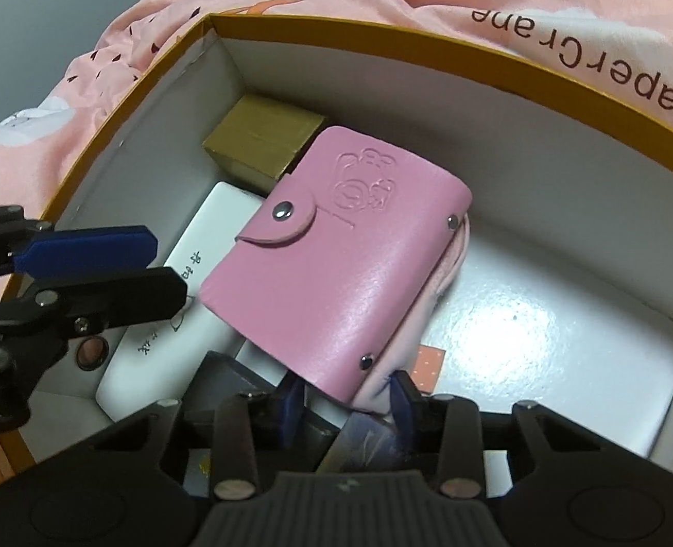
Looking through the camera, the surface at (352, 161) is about 6.3 in away.
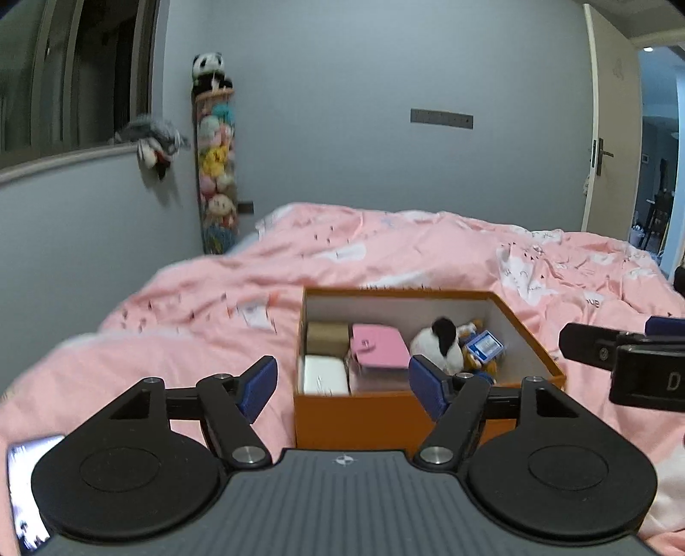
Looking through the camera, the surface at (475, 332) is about 18.2 in away.
